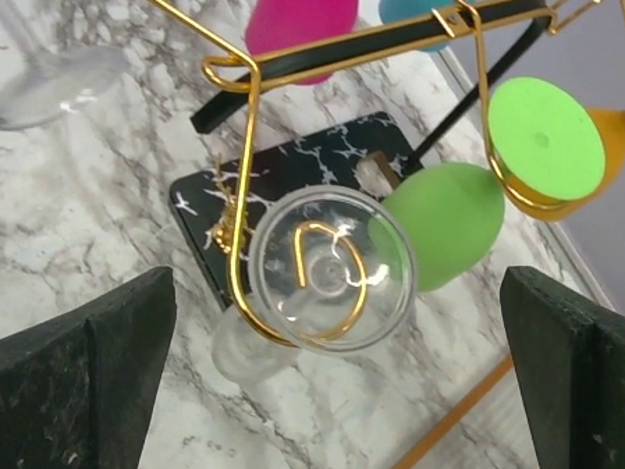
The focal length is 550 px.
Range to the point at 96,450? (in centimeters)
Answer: ~10.8 cm
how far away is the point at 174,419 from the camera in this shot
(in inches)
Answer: ~17.9 in
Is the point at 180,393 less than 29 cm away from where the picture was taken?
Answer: no
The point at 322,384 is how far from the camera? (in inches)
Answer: ~19.6 in
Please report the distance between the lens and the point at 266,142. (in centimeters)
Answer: ~57.2 cm
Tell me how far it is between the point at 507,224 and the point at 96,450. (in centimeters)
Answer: ~59.1 cm
